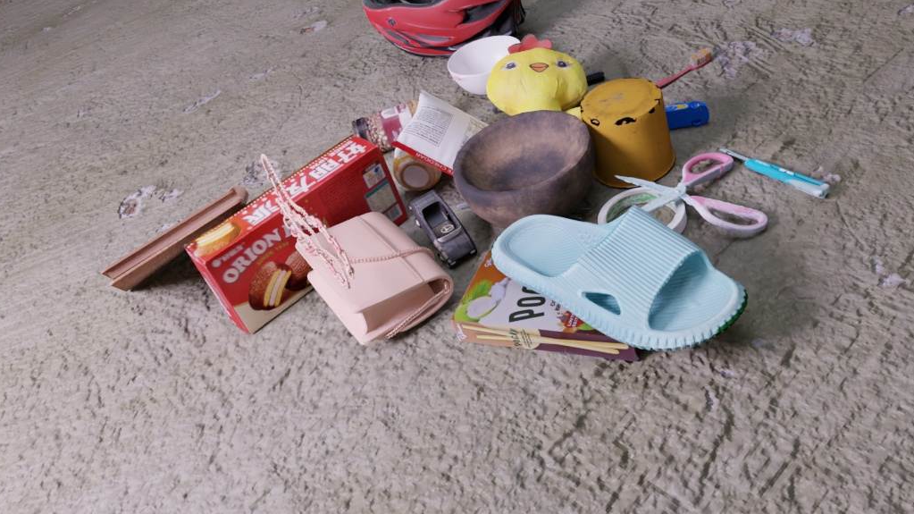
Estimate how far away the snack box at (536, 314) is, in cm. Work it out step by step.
Opposite edges: (483, 258), (637, 360)
True size ~ 18.3 cm
Apparent size = sqrt((637 - 483)**2 + (360 - 258)**2) = 185 px
Focal length ~ 820 px
Depth = focal length * true size / apparent size = 820 * 18.3 / 185 = 81.1 cm
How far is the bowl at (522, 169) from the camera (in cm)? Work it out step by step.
Opposite edges: (452, 169), (593, 169)
True size ~ 16.0 cm
Apparent size = 593 - 452 = 141 px
Depth = focal length * true size / apparent size = 820 * 16.0 / 141 = 93.0 cm
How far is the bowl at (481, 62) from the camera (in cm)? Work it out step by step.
Opposite edges: (506, 35), (469, 93)
True size ~ 10.2 cm
Apparent size = sqrt((506 - 469)**2 + (93 - 35)**2) = 69 px
Depth = focal length * true size / apparent size = 820 * 10.2 / 69 = 121.2 cm
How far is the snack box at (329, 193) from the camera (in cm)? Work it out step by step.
Opposite edges: (213, 292), (388, 170)
True size ~ 24.7 cm
Apparent size = sqrt((388 - 213)**2 + (292 - 170)**2) = 213 px
Depth = focal length * true size / apparent size = 820 * 24.7 / 213 = 95.1 cm
